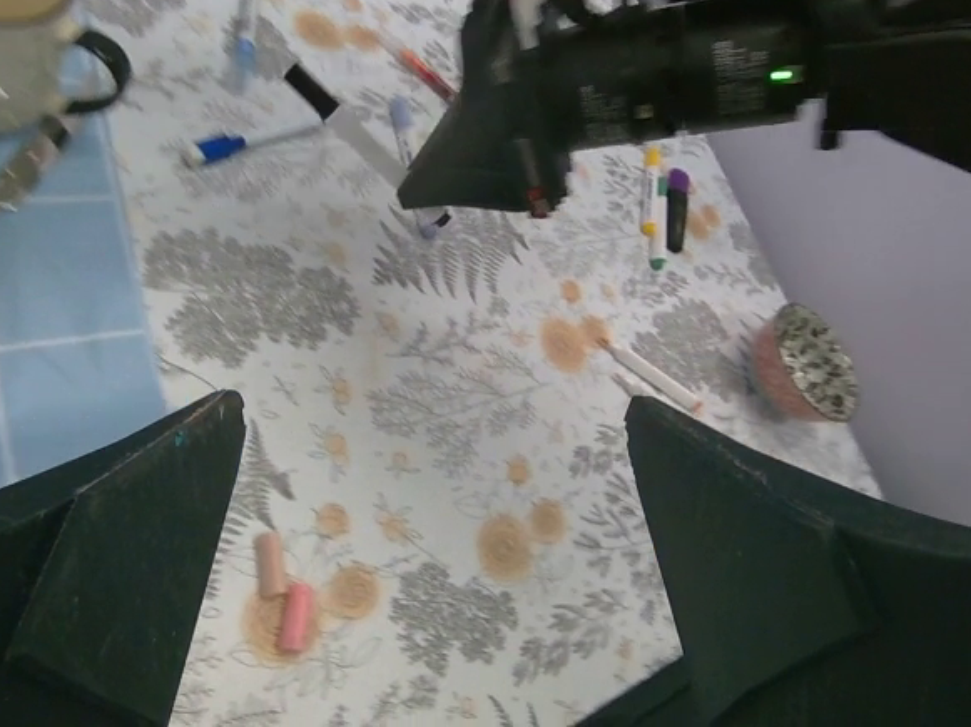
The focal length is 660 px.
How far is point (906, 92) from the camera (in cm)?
23.0
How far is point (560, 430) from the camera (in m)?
0.48
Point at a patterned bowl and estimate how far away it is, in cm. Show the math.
Location: (804, 371)
Edges: (763, 328), (852, 416)
Size in the image = sqrt((852 - 763)**2 + (416 - 328)**2) = 125 px
Actual size ~ 12.1 cm
Depth = focal length * actual size / size in the image = 660 * 12.1 / 125 = 63.9 cm
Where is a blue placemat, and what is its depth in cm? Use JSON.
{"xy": [39, 375], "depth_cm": 31.3}
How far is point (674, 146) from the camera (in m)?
0.74
